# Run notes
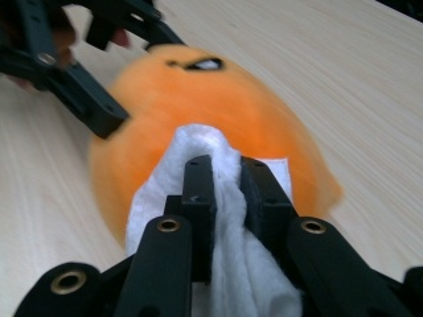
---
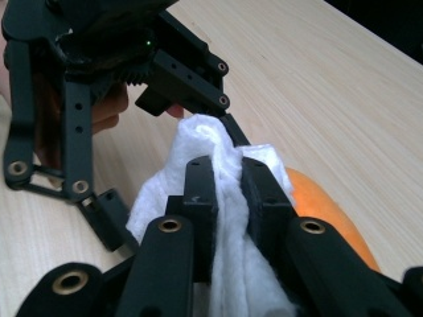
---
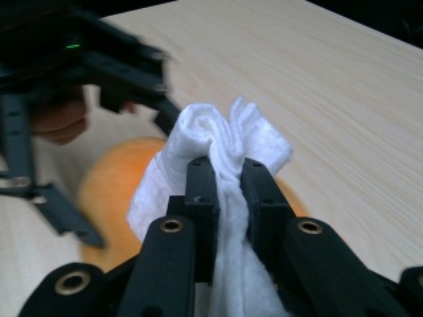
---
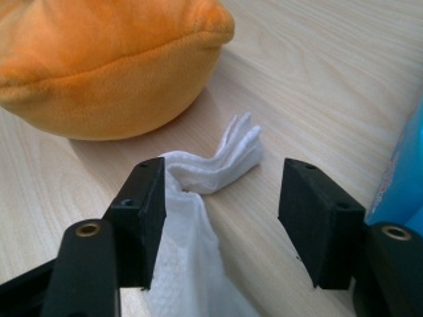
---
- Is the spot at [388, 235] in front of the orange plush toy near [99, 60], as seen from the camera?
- Yep.
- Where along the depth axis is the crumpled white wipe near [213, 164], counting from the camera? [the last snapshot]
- About 145 mm.
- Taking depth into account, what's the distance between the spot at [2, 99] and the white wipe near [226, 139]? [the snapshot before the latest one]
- About 112 mm.
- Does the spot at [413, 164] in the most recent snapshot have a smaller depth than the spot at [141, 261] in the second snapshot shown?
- Nope.
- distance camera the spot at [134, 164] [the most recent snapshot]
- About 173 mm.
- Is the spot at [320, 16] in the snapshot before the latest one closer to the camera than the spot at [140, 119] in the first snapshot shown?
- Nope.
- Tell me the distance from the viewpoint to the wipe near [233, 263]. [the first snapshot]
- About 69 mm.
